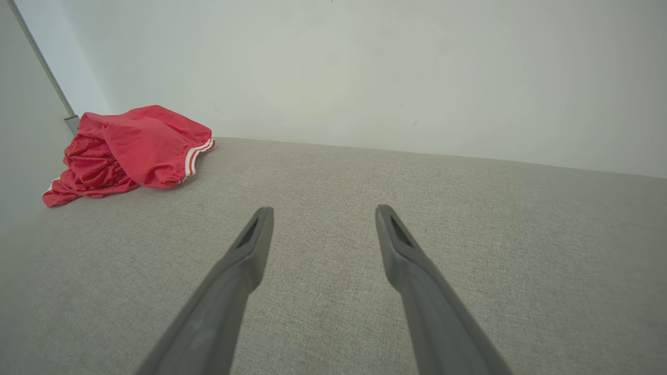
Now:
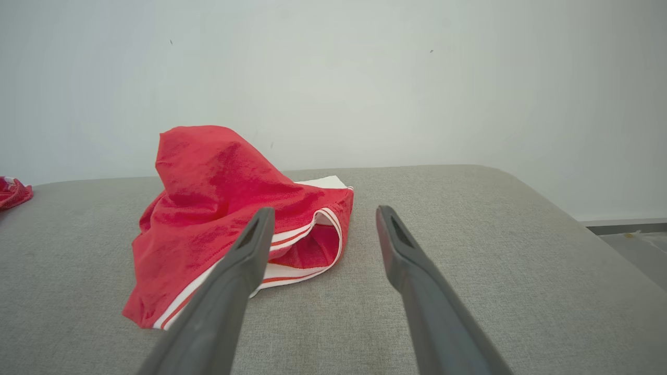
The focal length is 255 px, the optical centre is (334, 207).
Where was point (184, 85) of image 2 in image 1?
[337, 48]
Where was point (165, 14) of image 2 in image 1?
out of view
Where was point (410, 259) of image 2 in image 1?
on the gripper
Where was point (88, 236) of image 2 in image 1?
[251, 197]
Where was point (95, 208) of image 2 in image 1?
[253, 168]
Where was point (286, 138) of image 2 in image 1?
[437, 115]
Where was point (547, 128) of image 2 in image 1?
out of view
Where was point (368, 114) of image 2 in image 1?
[558, 93]
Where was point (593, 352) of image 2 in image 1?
out of view
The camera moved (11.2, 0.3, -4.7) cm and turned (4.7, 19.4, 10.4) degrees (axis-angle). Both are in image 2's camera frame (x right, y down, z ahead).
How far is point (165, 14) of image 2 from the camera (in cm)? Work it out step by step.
In image 1: out of view, so can't triangulate
Depth ~ 51.8 cm
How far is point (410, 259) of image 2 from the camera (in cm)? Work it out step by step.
In image 1: it moves with the camera, so can't triangulate
Depth ~ 8.2 cm
